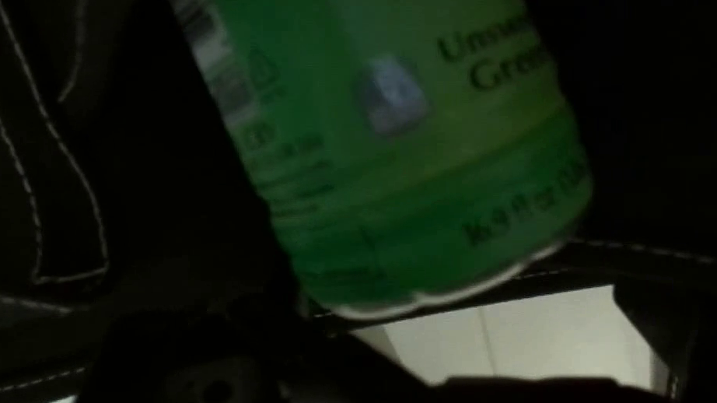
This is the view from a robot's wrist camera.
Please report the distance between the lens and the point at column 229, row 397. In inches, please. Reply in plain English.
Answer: The camera sees the point at column 229, row 397 at a depth of 4.6in.
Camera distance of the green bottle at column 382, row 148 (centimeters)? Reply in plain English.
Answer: The range from the camera to the green bottle at column 382, row 148 is 9.8cm.
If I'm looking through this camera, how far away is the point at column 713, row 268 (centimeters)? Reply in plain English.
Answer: From the viewpoint of this photo, the point at column 713, row 268 is 10.7cm away.
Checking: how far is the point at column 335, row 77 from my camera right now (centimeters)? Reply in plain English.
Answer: The point at column 335, row 77 lies at roughly 9.7cm from the camera.
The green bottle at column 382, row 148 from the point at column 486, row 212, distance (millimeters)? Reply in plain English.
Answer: Going straight from the green bottle at column 382, row 148 to the point at column 486, row 212 covers 21mm.
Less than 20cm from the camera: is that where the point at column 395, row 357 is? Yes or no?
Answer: no
